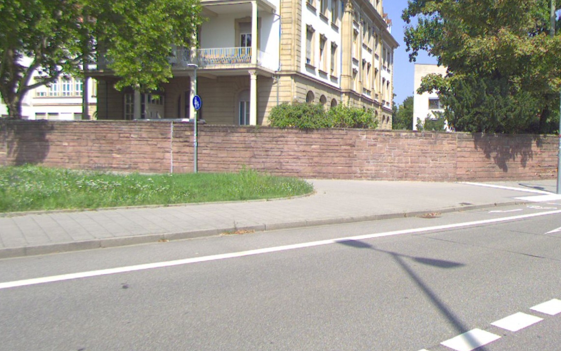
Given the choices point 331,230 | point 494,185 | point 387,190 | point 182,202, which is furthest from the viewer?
point 494,185

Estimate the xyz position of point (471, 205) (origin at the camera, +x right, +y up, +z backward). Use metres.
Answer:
(5.43, -0.82, -13.33)

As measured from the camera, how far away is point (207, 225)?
30.8 ft

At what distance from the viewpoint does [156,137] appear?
22445 millimetres

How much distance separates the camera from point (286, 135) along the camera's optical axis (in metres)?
21.4

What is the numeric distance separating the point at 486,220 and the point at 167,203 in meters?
7.37

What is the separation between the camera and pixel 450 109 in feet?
71.4

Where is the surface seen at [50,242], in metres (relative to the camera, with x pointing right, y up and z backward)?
(-3.44, -0.97, -7.92)

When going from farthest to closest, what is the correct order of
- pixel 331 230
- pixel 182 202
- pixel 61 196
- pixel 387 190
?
pixel 387 190, pixel 182 202, pixel 61 196, pixel 331 230

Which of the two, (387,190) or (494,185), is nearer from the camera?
(387,190)

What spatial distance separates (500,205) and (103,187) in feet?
35.6

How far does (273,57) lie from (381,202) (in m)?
22.6

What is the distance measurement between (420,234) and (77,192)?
24.1ft

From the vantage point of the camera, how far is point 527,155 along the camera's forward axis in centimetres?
2342

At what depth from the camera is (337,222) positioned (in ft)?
35.0

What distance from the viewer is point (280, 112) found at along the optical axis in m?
22.0

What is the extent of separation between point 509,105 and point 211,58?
21.9 meters

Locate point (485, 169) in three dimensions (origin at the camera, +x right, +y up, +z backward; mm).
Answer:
(9946, 245, -22551)

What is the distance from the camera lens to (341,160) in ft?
70.2

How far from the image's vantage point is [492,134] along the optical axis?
22511 mm

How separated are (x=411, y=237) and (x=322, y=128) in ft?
43.0

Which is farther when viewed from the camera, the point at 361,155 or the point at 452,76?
the point at 452,76

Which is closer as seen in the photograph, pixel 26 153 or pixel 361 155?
pixel 361 155
